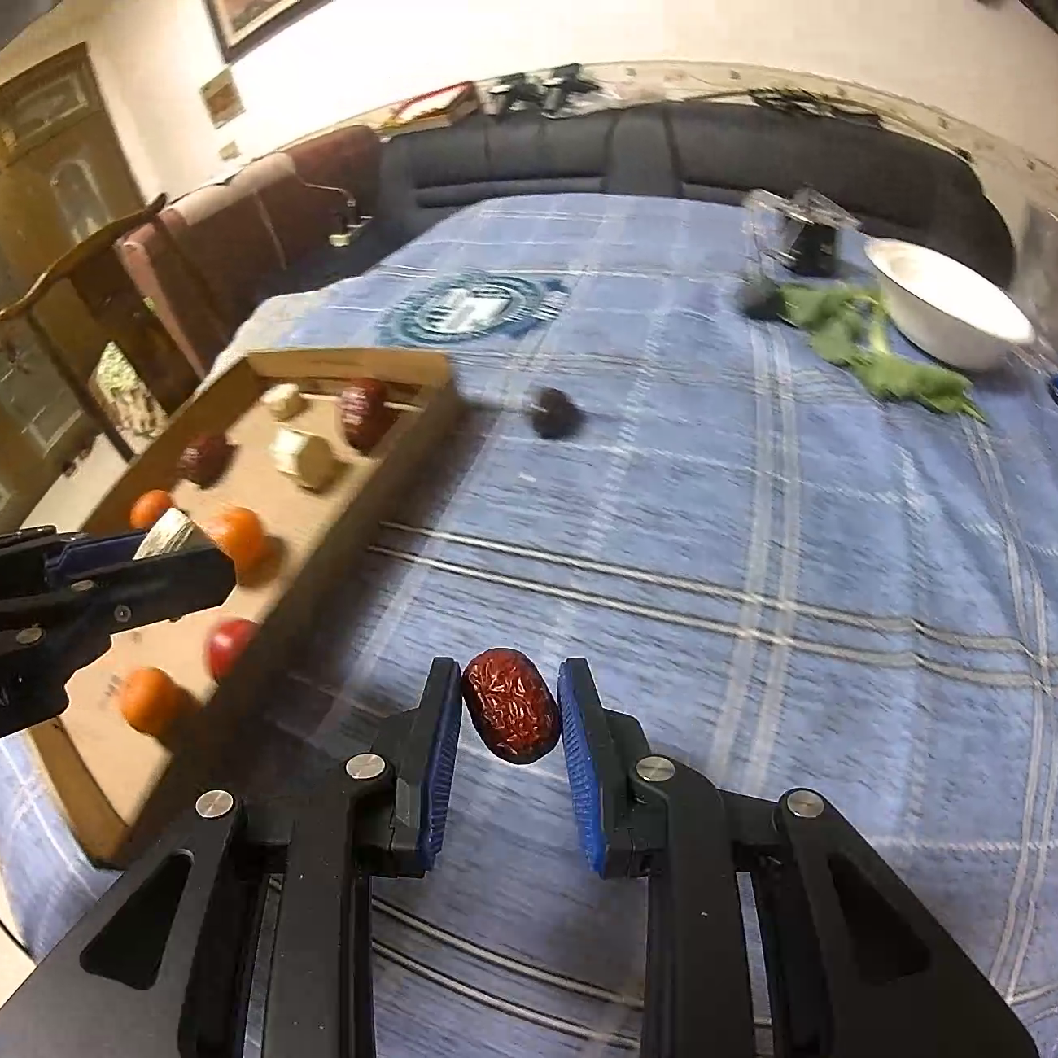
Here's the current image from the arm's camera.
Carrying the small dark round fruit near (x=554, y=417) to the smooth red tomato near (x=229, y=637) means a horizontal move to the left in the frame.
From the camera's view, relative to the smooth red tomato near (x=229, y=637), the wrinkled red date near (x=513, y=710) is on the right.
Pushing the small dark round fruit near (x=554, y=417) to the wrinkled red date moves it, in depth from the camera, closer
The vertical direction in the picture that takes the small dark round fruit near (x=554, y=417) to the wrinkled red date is down.
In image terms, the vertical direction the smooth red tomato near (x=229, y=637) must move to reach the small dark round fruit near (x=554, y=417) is up.
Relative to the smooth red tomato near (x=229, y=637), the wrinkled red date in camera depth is closer.
